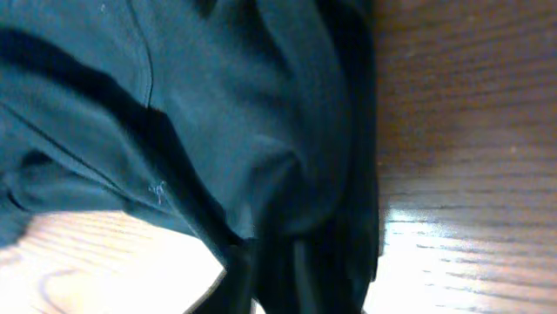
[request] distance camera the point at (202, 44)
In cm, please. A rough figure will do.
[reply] about 10 cm
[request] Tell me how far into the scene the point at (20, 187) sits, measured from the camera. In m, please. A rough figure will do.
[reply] about 0.15 m
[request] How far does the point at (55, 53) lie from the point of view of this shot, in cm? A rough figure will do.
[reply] about 13 cm
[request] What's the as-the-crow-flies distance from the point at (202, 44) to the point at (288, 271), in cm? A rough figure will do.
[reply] about 8 cm
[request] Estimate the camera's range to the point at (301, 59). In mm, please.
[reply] about 86 mm
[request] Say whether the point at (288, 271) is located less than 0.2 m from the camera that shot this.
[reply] yes
